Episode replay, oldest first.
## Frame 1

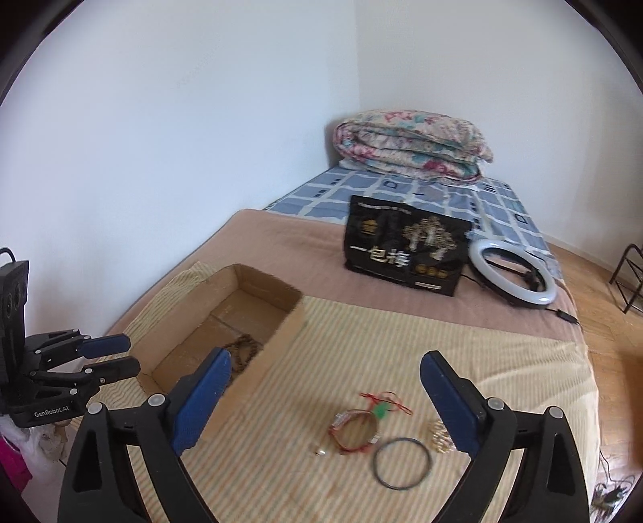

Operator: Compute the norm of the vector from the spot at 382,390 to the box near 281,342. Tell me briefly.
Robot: approx 15.5 cm
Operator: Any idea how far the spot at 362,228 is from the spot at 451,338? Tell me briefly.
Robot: Close to 25.4 cm.
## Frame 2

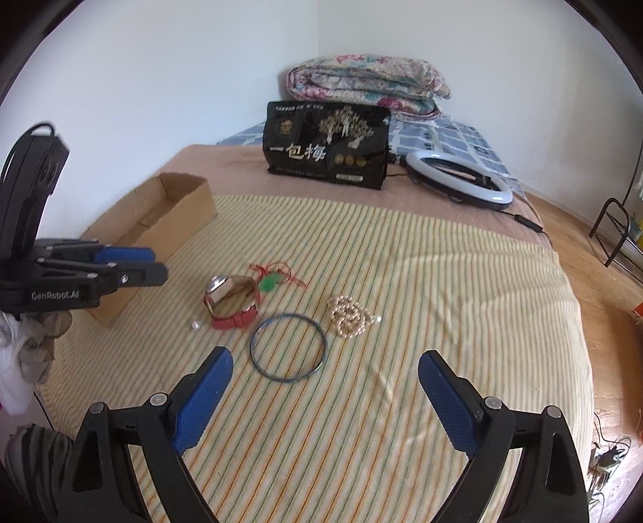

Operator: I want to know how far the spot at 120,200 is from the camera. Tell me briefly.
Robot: It's roughly 32.0 cm from the lens.
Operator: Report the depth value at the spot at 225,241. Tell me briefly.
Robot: It's 31.9 cm away.
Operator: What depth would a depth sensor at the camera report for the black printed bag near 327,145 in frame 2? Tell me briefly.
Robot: The camera is 39.4 cm from the black printed bag near 327,145 in frame 2.
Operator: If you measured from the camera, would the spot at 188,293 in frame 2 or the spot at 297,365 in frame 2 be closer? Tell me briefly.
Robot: That would be the spot at 297,365 in frame 2.
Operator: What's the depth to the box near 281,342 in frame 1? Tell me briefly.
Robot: The camera is 33.9 cm from the box near 281,342 in frame 1.
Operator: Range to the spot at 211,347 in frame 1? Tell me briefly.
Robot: Roughly 35.8 cm.
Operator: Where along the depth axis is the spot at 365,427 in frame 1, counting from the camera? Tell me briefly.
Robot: About 26.5 cm.
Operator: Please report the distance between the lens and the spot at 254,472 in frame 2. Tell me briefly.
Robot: Its depth is about 14.3 cm.
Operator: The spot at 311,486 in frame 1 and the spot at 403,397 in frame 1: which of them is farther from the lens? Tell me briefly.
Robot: Probably the spot at 403,397 in frame 1.
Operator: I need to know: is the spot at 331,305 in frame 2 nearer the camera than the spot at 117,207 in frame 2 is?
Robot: yes
